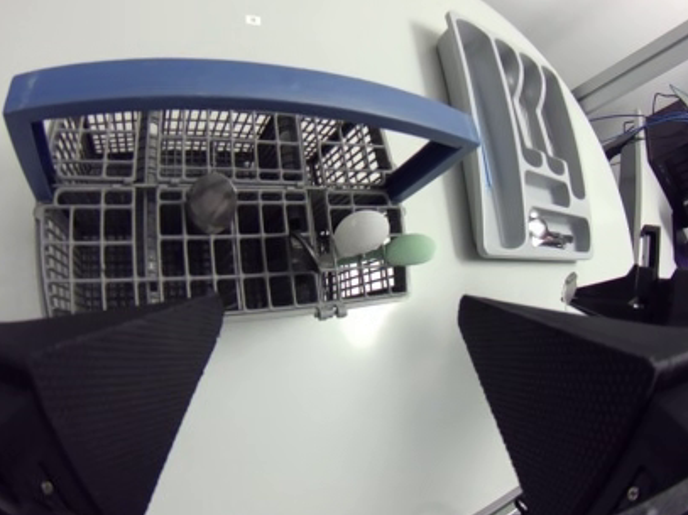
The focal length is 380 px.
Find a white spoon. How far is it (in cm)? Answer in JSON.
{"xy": [360, 233], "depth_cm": 20.9}
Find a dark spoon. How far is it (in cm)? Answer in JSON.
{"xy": [213, 198], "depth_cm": 18.7}
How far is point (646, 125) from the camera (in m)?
0.99
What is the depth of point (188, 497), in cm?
23.0
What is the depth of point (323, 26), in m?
0.45
